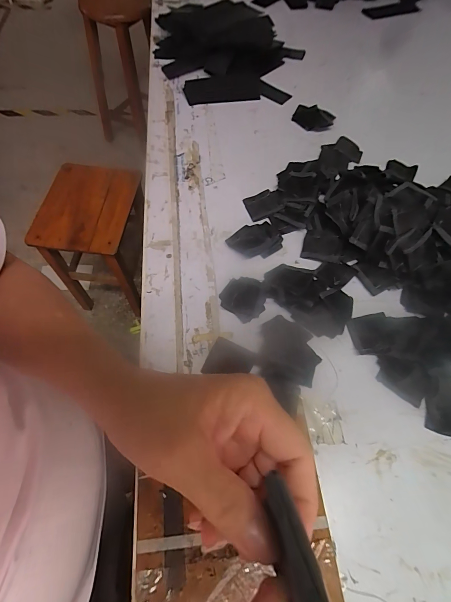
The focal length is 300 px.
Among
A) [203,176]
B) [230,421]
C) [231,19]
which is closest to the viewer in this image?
[230,421]

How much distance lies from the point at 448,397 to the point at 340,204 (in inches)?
10.95

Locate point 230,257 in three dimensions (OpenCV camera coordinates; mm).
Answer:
(7, -64, 438)

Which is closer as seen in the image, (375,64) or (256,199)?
(256,199)

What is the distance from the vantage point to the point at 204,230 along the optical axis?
46.2 centimetres

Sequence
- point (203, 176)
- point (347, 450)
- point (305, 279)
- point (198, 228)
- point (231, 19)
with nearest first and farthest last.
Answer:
point (347, 450), point (305, 279), point (198, 228), point (203, 176), point (231, 19)

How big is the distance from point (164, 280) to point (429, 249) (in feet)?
1.190

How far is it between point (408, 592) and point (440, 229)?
398 mm

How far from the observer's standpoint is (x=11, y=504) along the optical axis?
0.237 meters

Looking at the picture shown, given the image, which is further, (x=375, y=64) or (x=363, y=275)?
(x=375, y=64)

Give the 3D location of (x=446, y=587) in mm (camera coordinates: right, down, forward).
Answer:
(203, 263, 287)

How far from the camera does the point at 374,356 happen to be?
0.382 meters

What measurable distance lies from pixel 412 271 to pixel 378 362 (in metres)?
0.139

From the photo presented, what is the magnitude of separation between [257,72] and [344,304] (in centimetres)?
57.9

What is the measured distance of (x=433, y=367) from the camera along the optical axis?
1.189 ft

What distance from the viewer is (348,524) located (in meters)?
0.305

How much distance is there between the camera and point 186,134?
571 mm

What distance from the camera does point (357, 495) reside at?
1.039 feet

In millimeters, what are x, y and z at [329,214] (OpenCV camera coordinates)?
(150, -126, 439)

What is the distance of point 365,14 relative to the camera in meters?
0.839

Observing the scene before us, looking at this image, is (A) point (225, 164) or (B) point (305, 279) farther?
(A) point (225, 164)

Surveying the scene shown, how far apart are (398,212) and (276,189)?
184 mm

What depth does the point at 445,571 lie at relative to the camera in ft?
0.964
